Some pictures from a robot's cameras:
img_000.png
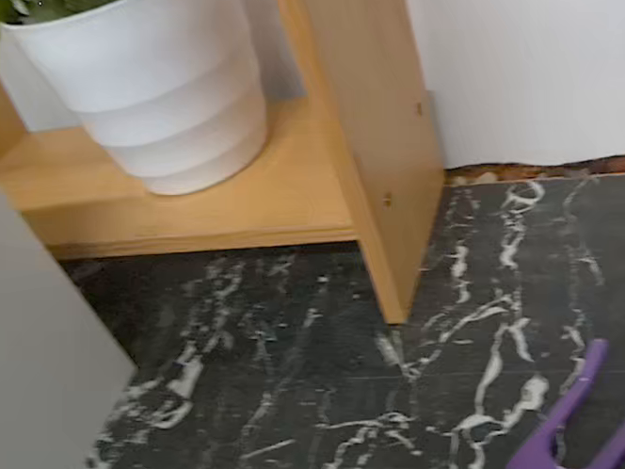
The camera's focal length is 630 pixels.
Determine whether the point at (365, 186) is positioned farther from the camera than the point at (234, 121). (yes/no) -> No
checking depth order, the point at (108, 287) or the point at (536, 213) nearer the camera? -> point at (536, 213)
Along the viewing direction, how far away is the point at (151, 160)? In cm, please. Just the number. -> 41.9
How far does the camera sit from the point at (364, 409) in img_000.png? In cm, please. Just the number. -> 35.3
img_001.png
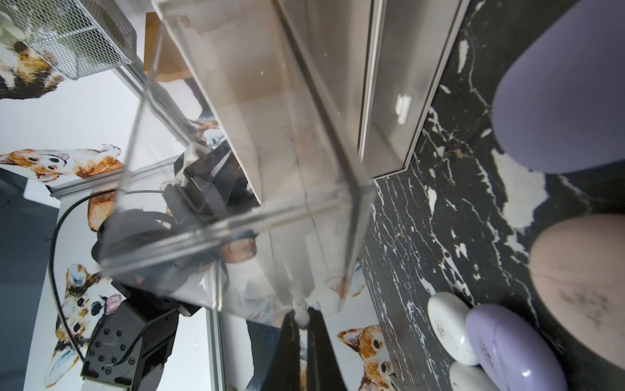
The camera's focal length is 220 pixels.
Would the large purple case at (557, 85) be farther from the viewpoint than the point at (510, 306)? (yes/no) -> No
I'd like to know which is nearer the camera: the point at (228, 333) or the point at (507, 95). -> point at (507, 95)
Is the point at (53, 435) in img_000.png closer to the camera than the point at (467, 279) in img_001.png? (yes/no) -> No
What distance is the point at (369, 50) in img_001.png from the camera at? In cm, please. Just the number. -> 11.7
